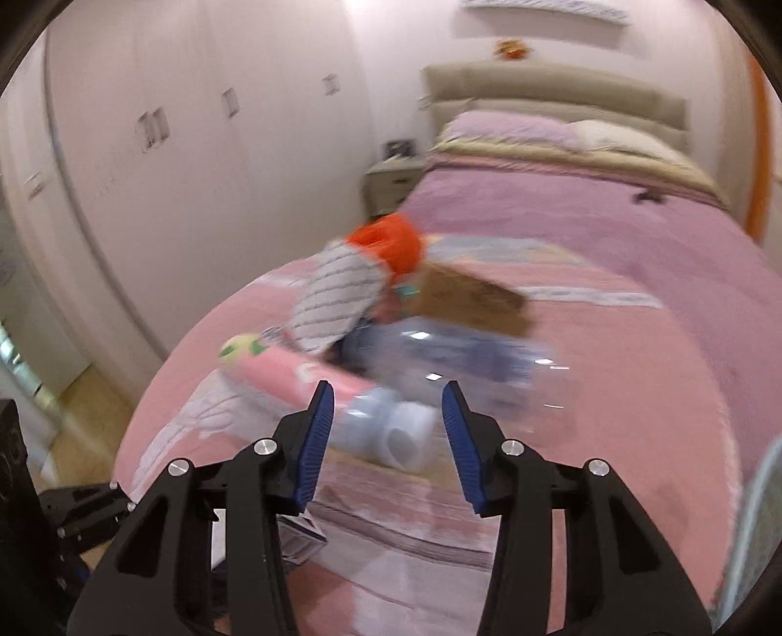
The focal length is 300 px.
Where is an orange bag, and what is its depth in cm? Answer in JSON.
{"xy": [392, 237], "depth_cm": 26.3}
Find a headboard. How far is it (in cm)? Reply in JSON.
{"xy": [571, 93], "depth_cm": 119.4}
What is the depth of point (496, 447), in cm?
7.5
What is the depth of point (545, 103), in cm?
130.3
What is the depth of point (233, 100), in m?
0.853
